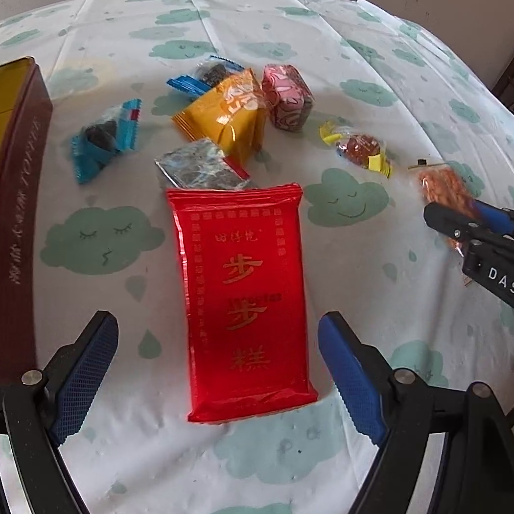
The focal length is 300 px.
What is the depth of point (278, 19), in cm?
32.8
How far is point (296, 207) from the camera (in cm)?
13.3
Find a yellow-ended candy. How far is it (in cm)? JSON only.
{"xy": [359, 146], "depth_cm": 18.6}
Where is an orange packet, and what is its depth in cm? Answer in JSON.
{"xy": [228, 117], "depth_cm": 17.6}
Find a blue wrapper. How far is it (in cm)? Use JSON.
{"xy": [105, 140], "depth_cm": 16.9}
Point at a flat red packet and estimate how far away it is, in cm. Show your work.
Location: (243, 288)
Opposite edges: (185, 306), (305, 297)
Apparent size = sqrt((305 - 185)^2 + (306 - 297)^2) = 120 px
True size ≈ 5.2 cm
Depth = focal length * true size / apparent size = 300 * 5.2 / 120 = 13.0 cm
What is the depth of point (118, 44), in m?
0.268
